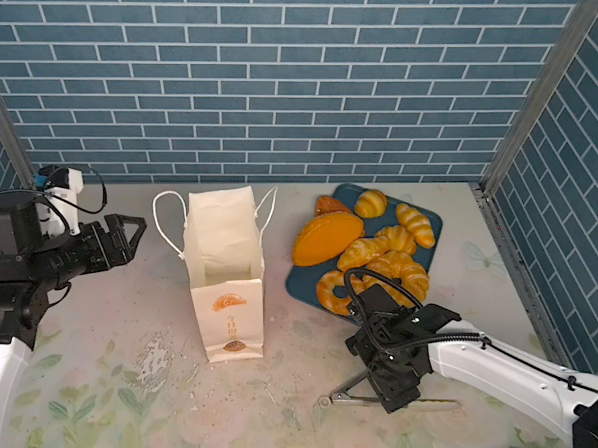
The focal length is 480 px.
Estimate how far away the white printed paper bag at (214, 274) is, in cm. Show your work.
Endpoints: (214, 186), (214, 363)
Actual size: about 34.0 cm
Apparent size = 363 - 186 = 177 px
Depth = focal length * actual size / apparent size = 480 * 34.0 / 177 = 92.2 cm
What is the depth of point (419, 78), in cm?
104.9
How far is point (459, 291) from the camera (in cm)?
105.0
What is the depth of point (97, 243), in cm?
60.9
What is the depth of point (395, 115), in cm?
111.9
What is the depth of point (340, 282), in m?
1.03
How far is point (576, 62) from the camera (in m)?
0.97
